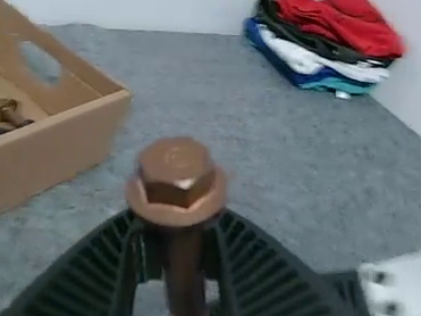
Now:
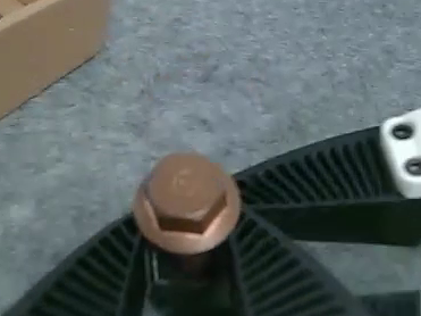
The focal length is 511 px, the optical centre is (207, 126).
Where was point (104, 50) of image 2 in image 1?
[109, 159]
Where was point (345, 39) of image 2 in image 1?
[329, 174]
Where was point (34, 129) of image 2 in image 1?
[36, 225]
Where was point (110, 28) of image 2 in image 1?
[117, 139]
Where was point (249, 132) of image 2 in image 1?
hidden
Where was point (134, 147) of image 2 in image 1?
hidden
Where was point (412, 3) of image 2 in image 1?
[391, 149]
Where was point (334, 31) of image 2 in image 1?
[319, 165]
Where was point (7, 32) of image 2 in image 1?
[32, 135]
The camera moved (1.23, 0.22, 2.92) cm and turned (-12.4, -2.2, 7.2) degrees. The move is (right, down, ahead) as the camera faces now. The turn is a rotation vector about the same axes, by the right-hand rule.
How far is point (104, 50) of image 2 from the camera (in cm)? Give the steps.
Match in image 1: (109, 159)
Lens distortion: small
Without the rotation = (109, 159) rotated by (12.4, 2.2, -7.2) degrees = (127, 59)
Disparity in x = 127 - 104 = 23 px
Pixels from centre = 127 - 207 = -80 px
Depth = (focal length * move right - pixels from centre * move ahead) / disparity = (511 * 1.23 - (-80) * 2.92) / 23 = (628.53 - (-233.6)) / 23 = 862.13 / 23 = 37.5 cm
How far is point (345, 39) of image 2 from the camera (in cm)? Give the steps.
Match in image 1: (329, 174)
Lens distortion: small
Without the rotation = (329, 174) rotated by (12.4, 2.2, -7.2) degrees = (349, 46)
Disparity in y = 46 - 39 = 7 px, too small to triangulate
Depth ~ 48.9 cm
